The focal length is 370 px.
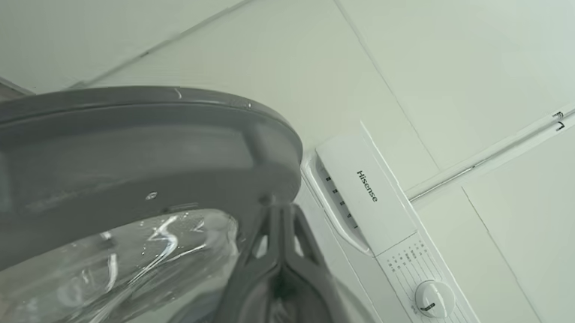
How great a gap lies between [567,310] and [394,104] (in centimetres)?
79.3

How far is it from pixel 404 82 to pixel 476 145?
0.305m

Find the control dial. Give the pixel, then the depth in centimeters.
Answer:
(432, 299), 43.3 centimeters

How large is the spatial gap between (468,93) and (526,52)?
23.6cm

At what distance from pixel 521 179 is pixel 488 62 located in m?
0.391

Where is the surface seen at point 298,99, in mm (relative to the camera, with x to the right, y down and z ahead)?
(38, -211, 1257)

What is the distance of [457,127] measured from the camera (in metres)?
1.191

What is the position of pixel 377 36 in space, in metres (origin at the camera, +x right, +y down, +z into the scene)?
(0.312, -0.430, 1.265)

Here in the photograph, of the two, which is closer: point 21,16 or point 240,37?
point 21,16

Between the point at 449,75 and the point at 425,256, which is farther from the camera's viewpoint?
the point at 449,75

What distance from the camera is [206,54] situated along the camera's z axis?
51.64 inches

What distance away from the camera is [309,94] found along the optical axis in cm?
125.6

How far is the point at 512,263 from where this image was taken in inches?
43.83

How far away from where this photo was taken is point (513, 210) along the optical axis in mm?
1134

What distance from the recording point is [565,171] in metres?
1.134

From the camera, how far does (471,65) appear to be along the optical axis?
3.984ft

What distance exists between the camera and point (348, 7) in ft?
4.240

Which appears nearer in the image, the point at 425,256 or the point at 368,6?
the point at 425,256
